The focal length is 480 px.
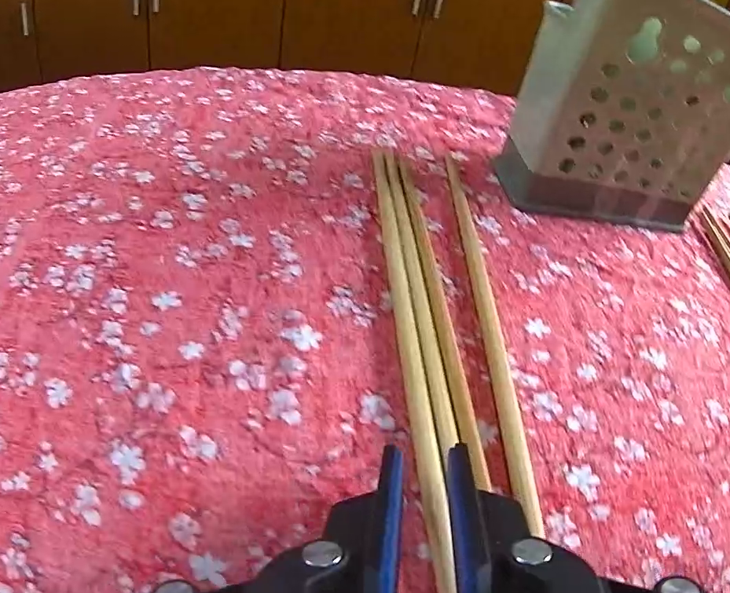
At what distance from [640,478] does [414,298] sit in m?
0.10

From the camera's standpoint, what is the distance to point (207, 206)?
212 mm

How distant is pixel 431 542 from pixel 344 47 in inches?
51.61

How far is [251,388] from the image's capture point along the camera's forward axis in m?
0.15

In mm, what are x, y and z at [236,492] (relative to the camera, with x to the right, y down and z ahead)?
(-37, 54, 124)

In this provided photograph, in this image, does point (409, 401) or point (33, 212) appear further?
point (33, 212)

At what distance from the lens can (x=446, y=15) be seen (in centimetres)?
113.7

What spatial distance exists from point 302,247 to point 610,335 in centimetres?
13.4

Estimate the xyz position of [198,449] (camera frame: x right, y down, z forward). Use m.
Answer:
(-0.050, 0.044, 0.132)

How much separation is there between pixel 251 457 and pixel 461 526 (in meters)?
0.07

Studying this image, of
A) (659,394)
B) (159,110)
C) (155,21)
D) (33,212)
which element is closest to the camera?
(659,394)

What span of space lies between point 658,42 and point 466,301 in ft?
0.49

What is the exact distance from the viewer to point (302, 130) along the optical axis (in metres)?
0.27

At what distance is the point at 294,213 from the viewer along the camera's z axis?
21.4 cm

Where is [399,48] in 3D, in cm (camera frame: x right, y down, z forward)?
(7.6, -68.7, 120.7)

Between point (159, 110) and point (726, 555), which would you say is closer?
point (726, 555)

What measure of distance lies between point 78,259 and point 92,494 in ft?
0.34

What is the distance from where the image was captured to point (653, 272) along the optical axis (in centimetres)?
22.0

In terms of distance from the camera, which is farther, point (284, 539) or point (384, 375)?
point (384, 375)

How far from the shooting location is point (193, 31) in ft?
3.62

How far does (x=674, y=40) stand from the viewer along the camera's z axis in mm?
163

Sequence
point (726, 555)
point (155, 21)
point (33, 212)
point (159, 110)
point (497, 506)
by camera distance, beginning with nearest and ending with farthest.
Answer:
1. point (497, 506)
2. point (726, 555)
3. point (33, 212)
4. point (159, 110)
5. point (155, 21)

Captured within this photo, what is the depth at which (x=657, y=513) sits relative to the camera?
128mm
